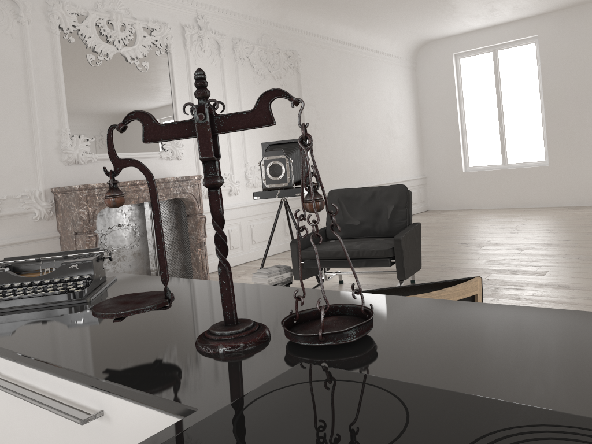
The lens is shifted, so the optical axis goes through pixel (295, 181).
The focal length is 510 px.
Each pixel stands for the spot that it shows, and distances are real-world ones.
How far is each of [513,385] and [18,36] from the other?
17.4 feet

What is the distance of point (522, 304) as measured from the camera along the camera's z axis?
3.92 metres

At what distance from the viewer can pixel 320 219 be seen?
27.6ft

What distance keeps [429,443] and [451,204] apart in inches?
453

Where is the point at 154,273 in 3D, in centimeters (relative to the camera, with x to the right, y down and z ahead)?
(-164, 107, 591)

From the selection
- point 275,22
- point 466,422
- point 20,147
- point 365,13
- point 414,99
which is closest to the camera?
point 466,422

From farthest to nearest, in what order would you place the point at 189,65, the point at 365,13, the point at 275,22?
the point at 365,13 → the point at 275,22 → the point at 189,65

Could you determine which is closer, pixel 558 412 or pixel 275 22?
pixel 558 412

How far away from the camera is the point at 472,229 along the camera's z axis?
816cm

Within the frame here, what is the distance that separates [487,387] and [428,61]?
38.4 ft

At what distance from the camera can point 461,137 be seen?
1136 cm

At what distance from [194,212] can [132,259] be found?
866 mm

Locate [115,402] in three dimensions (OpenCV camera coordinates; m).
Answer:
(-0.27, 0.33, 0.75)

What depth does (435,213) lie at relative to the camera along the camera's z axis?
11.1 m

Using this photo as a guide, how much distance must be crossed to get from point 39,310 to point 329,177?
7563 millimetres

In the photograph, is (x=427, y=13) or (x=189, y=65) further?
(x=427, y=13)

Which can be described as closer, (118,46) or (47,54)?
(47,54)

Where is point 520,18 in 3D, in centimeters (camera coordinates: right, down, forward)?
(450, -326, 1026)

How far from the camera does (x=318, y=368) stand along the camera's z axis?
2.36 ft

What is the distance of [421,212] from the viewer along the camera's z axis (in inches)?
454

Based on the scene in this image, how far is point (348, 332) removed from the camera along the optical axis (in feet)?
2.64

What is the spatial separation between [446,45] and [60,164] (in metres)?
8.92

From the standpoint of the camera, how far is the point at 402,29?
10.2 m
